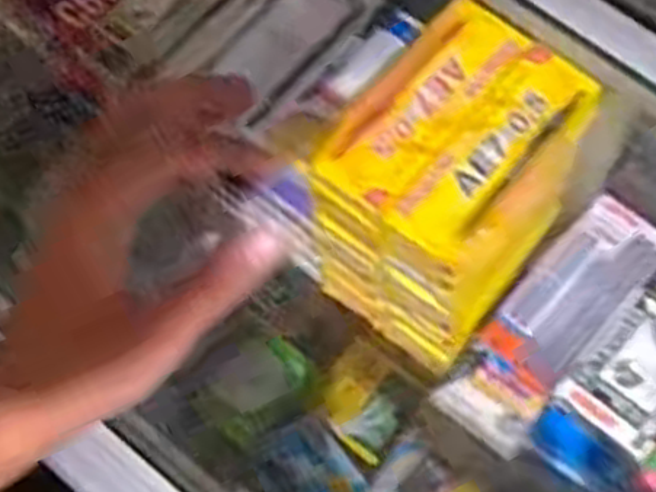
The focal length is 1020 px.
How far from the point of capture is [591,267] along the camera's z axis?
0.67 metres

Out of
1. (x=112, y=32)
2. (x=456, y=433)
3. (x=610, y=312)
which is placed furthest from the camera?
(x=456, y=433)

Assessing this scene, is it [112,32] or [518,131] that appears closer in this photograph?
[518,131]

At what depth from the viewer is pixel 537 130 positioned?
595 mm

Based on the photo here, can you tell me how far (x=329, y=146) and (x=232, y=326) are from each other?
344mm

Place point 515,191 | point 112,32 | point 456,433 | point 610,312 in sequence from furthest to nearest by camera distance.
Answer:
point 456,433 > point 112,32 > point 610,312 > point 515,191

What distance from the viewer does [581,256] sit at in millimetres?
670

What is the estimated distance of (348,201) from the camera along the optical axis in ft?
1.98

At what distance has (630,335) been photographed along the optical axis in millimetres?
646

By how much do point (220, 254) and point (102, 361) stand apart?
62 millimetres

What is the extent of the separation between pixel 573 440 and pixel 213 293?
341 mm

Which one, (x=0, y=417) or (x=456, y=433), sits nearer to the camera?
(x=0, y=417)

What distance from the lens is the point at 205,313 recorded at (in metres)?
0.39

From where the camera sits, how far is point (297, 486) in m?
0.90

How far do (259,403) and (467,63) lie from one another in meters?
0.40

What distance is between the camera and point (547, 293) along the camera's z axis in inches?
26.13

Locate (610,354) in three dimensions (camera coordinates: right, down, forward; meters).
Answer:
(0.181, 0.069, 0.643)

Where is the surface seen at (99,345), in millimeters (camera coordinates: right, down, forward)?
(-86, 38, 392)

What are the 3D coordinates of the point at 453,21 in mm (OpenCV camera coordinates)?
(78, -140, 632)

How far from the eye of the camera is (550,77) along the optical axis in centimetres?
61.0

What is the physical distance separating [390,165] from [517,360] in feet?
0.52

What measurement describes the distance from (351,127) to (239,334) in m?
0.35

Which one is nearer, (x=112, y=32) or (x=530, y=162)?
(x=530, y=162)
